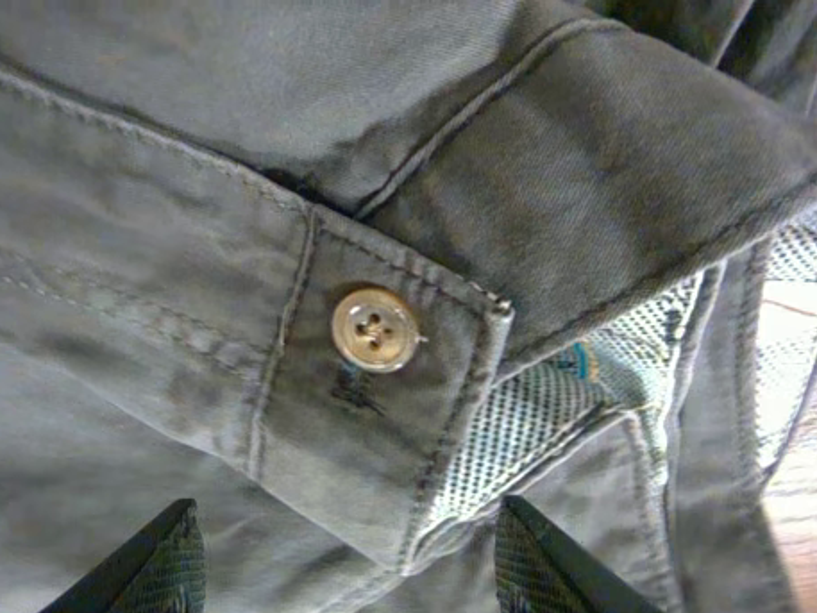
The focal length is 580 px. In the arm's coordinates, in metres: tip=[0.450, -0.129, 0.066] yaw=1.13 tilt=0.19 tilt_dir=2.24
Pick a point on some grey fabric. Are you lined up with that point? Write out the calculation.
Grey fabric: at (104, 184)
Going straight down, the gripper lands at: (342, 475)
Offset right in the image ≈ -0.040 m
Offset up in the image ≈ 0.054 m
Image right, in the arm's axes = (cos(yaw), sin(yaw)) = (cos(1.13), sin(1.13)) = (0.427, 0.904)
Image up, in the arm's axes = (-sin(yaw), cos(yaw)) = (-0.904, 0.427)
Move = offset right × image right + offset up × image up = -0.040 × (0.427, 0.904) + 0.054 × (-0.904, 0.427) = (-0.066, -0.013) m
New position = tip + move = (0.450, -0.129) + (-0.066, -0.013) = (0.384, -0.142) m
Distance to move = √((-0.066)² + (-0.013)²) = 0.067 m
Lined up (within 0.02 m)? 0.067 ≥ 0.02, so no
